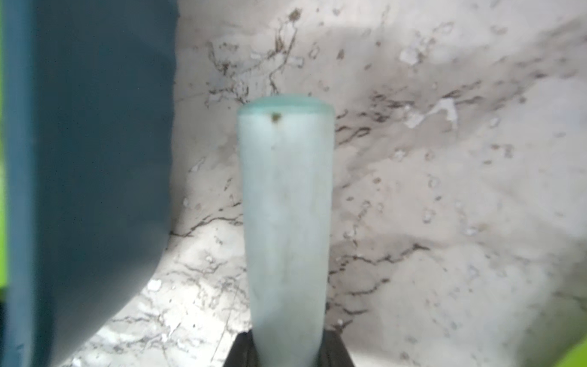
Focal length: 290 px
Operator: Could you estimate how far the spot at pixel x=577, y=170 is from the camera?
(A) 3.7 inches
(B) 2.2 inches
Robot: A
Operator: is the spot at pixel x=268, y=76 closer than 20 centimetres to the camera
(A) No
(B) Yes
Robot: B
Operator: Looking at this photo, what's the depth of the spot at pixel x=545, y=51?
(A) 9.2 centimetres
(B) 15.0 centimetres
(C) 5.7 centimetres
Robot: A
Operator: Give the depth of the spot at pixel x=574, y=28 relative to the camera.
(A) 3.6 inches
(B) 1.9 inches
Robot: A
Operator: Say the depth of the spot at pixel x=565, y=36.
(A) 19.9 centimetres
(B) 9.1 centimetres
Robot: B
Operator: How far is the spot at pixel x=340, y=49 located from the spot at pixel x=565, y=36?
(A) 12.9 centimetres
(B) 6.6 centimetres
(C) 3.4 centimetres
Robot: B
